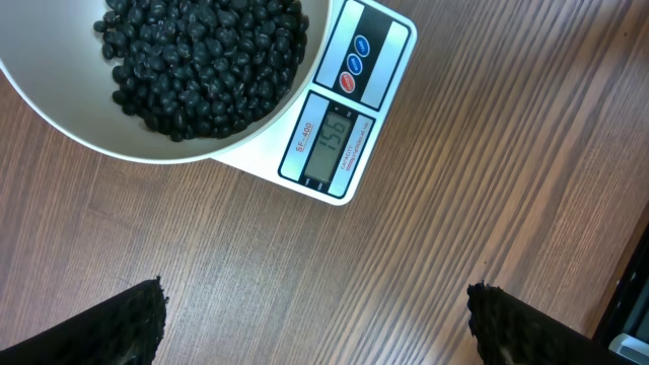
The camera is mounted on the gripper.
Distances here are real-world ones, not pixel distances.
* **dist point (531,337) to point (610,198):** 300 millimeters
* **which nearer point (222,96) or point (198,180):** point (222,96)
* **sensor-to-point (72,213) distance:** 263 millimeters
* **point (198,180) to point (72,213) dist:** 105 millimeters
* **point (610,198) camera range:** 288 millimeters
